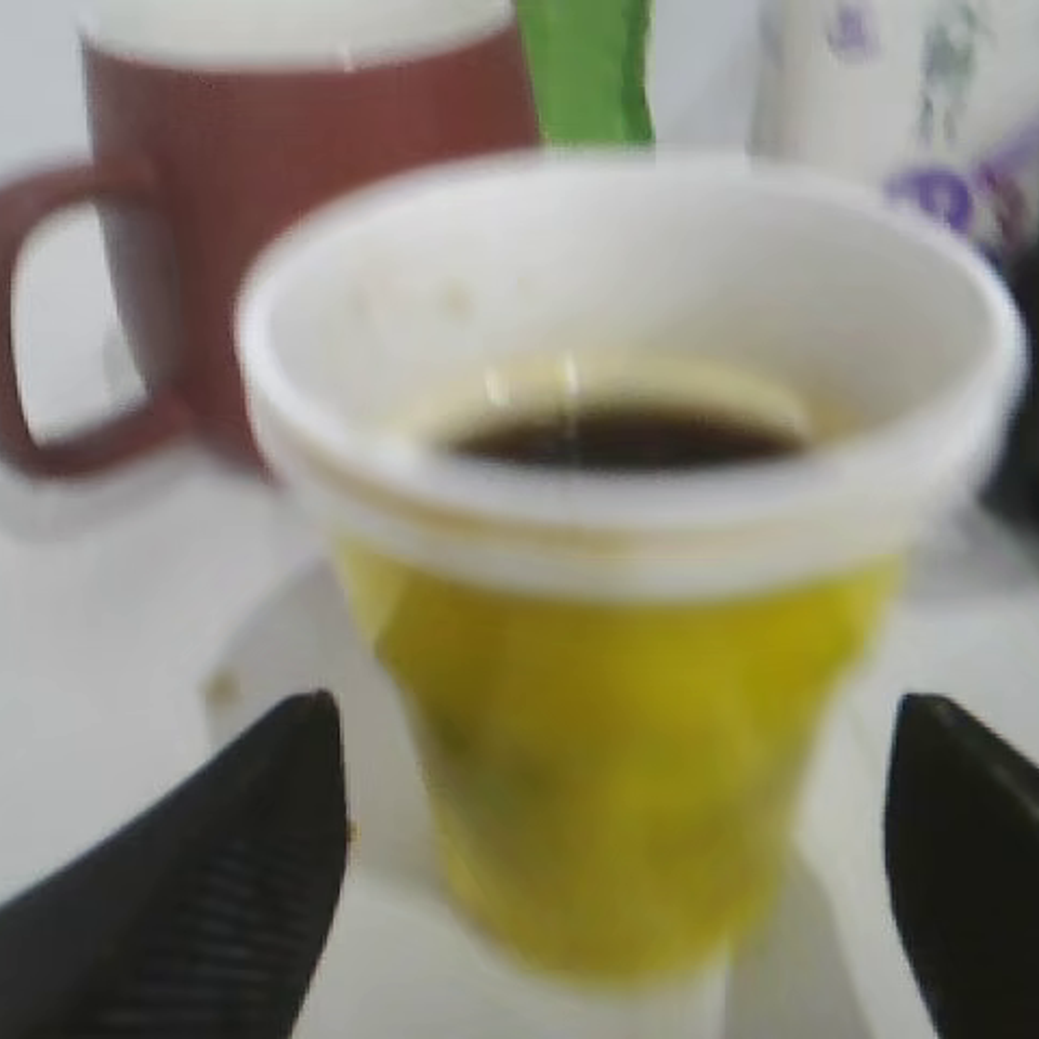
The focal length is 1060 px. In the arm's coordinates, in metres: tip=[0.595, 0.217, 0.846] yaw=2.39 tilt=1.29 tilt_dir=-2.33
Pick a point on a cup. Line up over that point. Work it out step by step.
Cup: at (630, 563)
Going straight down, the gripper lands at: (602, 928)
Offset right in the picture ~ -0.001 m
Offset up in the picture ~ -0.018 m, ignoring height (the point only appears above the landing spot because of the viewpoint)
Picture right, in the arm's axes = (cos(yaw), sin(yaw)) = (cos(2.39), sin(2.39)) = (-0.731, 0.683)
Picture up, in the arm's axes = (-sin(yaw), cos(yaw)) = (-0.683, -0.731)
Move = offset right * picture right + offset up * picture up = -0.001 * (-0.731, 0.683) + (-0.018) * (-0.683, -0.731) = (0.013, 0.012) m
Goal = tip + move = (0.595, 0.217) + (0.013, 0.012) = (0.608, 0.229) m
Distance to move = sqrt(0.013**2 + 0.012**2) = 0.018 m
Already lined up (within 0.02 m)? 0.018 < 0.02, so yes
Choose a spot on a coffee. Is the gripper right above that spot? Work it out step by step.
Coffee: at (626, 440)
Going straight down, the gripper lands at: (602, 928)
Offset right in the picture ~ 0.000 m
Offset up in the picture ~ 0.032 m
Picture right, in the arm's axes = (cos(yaw), sin(yaw)) = (cos(2.39), sin(2.39)) = (-0.731, 0.683)
Picture up, in the arm's axes = (-sin(yaw), cos(yaw)) = (-0.683, -0.731)
Move = offset right * picture right + offset up * picture up = 0.000 * (-0.731, 0.683) + 0.032 * (-0.683, -0.731) = (-0.022, -0.023) m
Goal = tip + move = (0.595, 0.217) + (-0.022, -0.023) = (0.573, 0.194) m
Distance to move = sqrt((-0.022)**2 + (-0.023)**2) = 0.032 m
Lined up (within 0.02 m)? 0.032 >= 0.02, so no
